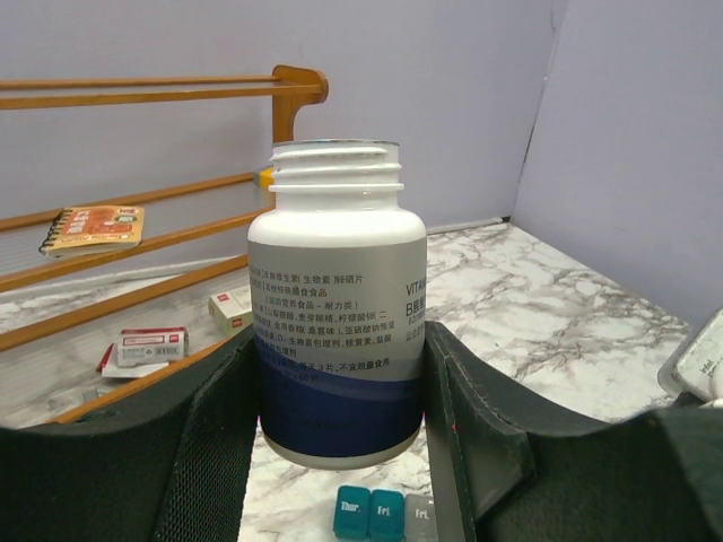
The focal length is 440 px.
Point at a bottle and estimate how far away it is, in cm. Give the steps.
Pixel: (337, 305)
Edge pixels: (337, 140), (337, 469)
Span in the image = 469 - 140 = 329 px
Actual span ~ 8.4 cm
Depth = focal length * actual span / span in the image = 440 * 8.4 / 329 = 11.2 cm
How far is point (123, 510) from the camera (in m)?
0.061
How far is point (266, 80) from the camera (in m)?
0.611
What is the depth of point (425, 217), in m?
0.935
